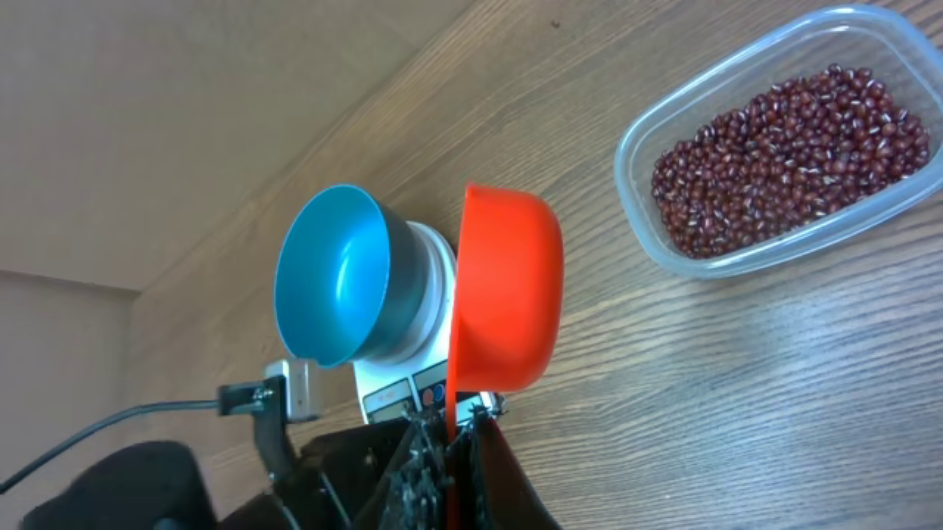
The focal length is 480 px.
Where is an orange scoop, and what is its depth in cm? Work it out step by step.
Position in the image: (509, 284)
Edge pixels: (454, 311), (558, 321)
Apparent span = sqrt((558 - 454)**2 + (321 - 311)**2) = 104 px
True span ~ 2.1 cm
Distance = focal length * true span / apparent span = 480 * 2.1 / 104 = 9.7 cm
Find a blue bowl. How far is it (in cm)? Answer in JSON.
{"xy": [351, 271], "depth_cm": 49.8}
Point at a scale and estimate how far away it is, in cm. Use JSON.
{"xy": [401, 377], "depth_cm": 45.8}
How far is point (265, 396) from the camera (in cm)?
30.8
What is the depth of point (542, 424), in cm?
38.4
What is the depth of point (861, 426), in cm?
26.6
